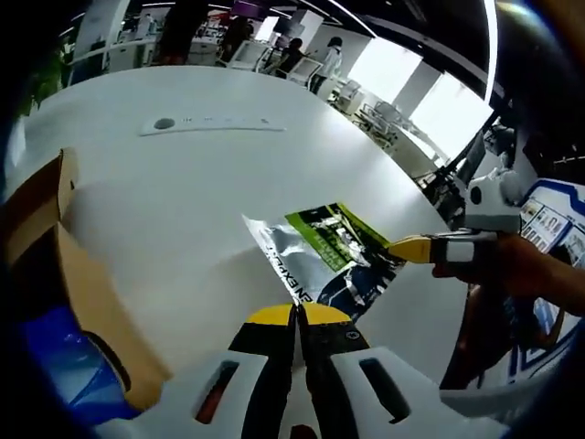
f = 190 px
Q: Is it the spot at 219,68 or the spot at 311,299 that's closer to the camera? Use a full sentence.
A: Between the spot at 219,68 and the spot at 311,299, the one closer to the camera is the spot at 311,299.
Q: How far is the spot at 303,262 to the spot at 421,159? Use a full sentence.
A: The actual distance between the spot at 303,262 and the spot at 421,159 is close to 82.8 in.
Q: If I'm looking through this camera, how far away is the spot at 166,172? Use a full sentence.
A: The spot at 166,172 appears at a camera distance of 7.7 in.
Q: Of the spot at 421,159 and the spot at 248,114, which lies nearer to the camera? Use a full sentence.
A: Of the two, the spot at 421,159 and the spot at 248,114, the one nearest the camera is the spot at 248,114.
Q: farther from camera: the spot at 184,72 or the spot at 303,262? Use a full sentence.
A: Looking at the spot at 184,72 and the spot at 303,262, the one further back is the spot at 184,72.
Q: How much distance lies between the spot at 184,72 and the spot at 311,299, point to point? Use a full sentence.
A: The Euclidean distance from the spot at 184,72 to the spot at 311,299 measures 30.5 in.
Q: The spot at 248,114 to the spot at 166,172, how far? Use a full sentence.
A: The distance separating the spot at 248,114 and the spot at 166,172 is roughly 10.0 in.
